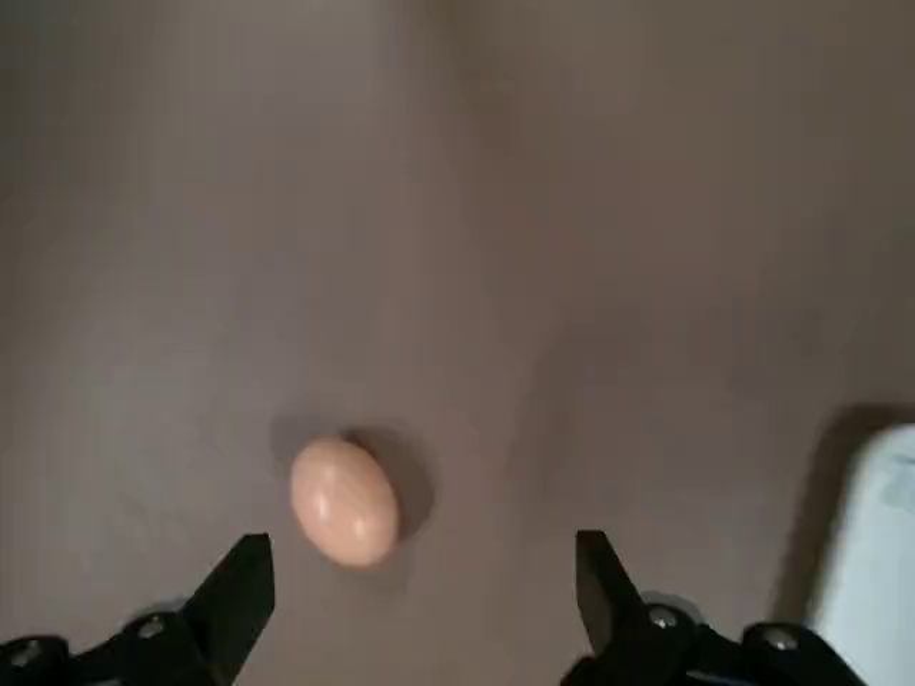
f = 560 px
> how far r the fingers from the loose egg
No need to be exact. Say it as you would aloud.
nine centimetres
